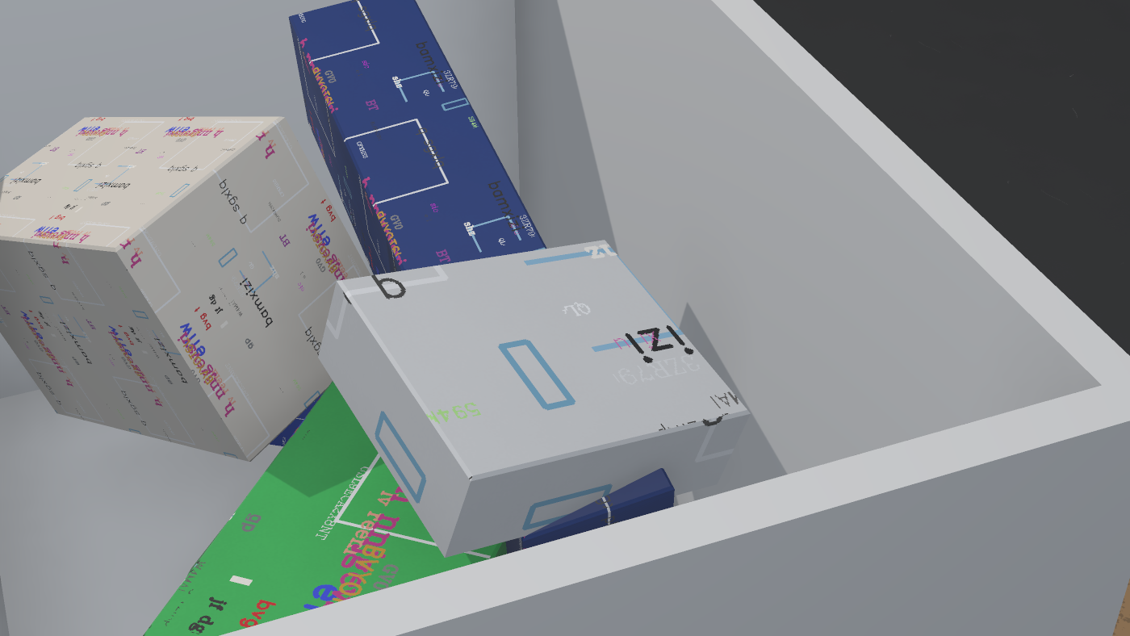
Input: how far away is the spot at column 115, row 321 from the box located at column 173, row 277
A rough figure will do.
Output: roughly 0.03 m
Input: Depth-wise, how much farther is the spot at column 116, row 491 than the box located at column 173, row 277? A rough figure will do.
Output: roughly 0.19 m
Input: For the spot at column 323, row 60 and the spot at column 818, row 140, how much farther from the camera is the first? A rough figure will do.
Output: roughly 0.08 m
